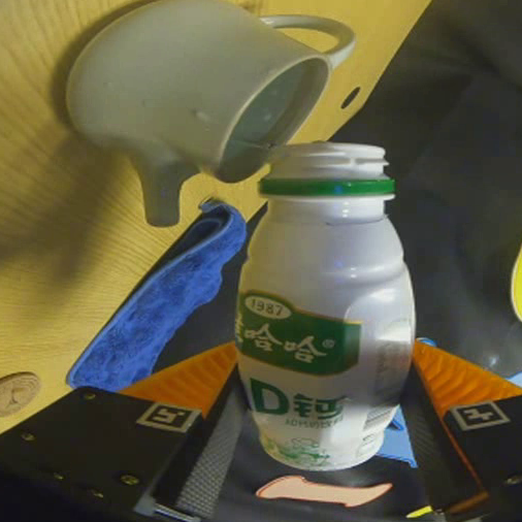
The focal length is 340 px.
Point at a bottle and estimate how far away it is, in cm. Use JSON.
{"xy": [326, 308], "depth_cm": 8.6}
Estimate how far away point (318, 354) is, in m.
0.090
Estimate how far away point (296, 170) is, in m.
0.090
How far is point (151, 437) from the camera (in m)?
0.063
